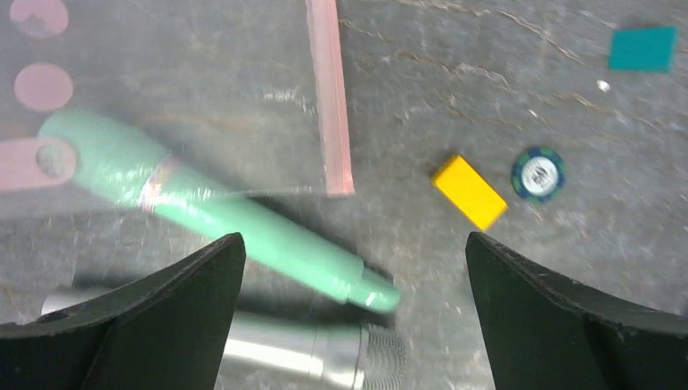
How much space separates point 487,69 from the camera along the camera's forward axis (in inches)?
10.19

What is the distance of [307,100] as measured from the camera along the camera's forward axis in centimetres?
25.7

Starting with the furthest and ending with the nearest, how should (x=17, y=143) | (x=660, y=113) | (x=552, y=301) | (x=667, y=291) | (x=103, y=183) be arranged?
1. (x=667, y=291)
2. (x=660, y=113)
3. (x=17, y=143)
4. (x=103, y=183)
5. (x=552, y=301)

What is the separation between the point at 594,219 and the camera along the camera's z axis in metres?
0.282

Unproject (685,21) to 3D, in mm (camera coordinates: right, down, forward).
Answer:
(242, -123, 260)

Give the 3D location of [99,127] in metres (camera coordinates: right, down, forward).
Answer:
(-0.151, -0.042, 0.243)

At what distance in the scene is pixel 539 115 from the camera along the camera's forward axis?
266 mm

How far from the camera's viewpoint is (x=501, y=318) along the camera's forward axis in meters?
0.113

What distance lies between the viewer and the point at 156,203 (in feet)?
0.737

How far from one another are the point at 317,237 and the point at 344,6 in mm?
150

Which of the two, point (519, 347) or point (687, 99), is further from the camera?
point (687, 99)

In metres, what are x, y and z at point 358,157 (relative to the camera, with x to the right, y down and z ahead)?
(0.010, -0.026, 0.265)

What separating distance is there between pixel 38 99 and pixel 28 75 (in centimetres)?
1.5

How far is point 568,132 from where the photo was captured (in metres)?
0.269

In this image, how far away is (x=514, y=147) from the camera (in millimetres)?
269

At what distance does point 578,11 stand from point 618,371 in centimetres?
27.4

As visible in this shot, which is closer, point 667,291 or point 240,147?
point 240,147

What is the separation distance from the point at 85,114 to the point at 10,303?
14.1cm

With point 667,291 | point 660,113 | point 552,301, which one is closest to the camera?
point 552,301

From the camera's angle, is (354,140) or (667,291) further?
(667,291)

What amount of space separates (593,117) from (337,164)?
191 mm

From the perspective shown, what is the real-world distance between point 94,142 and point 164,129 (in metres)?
0.040

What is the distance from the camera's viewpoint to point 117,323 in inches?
2.87
